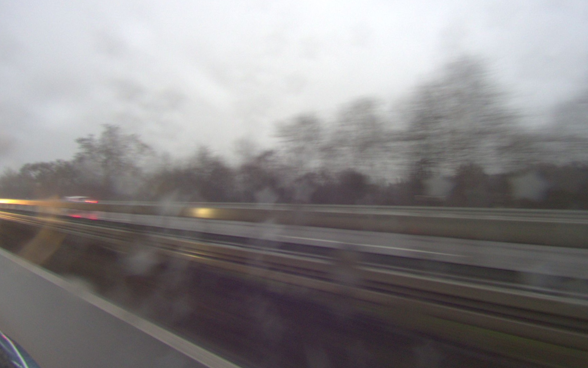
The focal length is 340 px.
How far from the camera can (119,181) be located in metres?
46.9

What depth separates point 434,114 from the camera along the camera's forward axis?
21757mm

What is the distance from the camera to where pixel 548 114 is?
60.3 ft

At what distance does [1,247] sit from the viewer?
931 centimetres

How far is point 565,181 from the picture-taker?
16038 millimetres

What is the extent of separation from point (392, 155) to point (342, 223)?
62.6ft

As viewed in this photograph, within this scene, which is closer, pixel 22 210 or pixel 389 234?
pixel 389 234

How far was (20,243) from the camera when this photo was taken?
31.8 feet

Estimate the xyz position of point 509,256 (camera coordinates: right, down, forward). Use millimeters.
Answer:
(1720, 567, 2731)

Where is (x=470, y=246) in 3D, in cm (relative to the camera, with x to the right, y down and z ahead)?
(145, 50, 280)

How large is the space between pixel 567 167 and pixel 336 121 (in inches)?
533

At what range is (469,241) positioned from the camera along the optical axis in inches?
111

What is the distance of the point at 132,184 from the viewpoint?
4359 cm

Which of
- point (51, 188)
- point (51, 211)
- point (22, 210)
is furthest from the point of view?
point (51, 188)

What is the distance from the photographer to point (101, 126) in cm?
4902

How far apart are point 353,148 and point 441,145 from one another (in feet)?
20.2

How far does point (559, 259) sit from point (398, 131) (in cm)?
1785

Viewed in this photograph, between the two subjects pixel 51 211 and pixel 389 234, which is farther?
pixel 51 211

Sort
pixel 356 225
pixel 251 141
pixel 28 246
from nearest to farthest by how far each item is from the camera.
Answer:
1. pixel 356 225
2. pixel 28 246
3. pixel 251 141

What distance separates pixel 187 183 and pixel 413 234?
3440 centimetres

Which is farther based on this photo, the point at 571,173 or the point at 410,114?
the point at 410,114

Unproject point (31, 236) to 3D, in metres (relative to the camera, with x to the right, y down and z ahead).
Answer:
(-8.75, 1.70, 11.13)

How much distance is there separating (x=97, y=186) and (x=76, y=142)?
706 centimetres
